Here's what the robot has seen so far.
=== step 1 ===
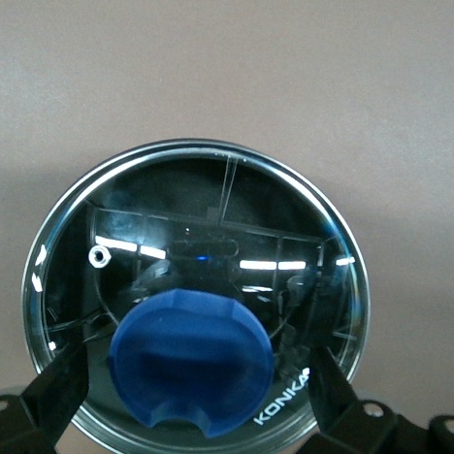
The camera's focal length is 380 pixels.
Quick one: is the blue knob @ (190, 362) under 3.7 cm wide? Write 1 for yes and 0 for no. 0
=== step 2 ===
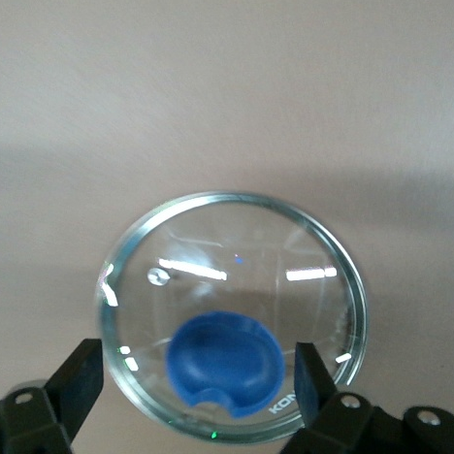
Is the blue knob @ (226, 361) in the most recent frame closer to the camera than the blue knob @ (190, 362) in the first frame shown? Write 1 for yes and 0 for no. 0
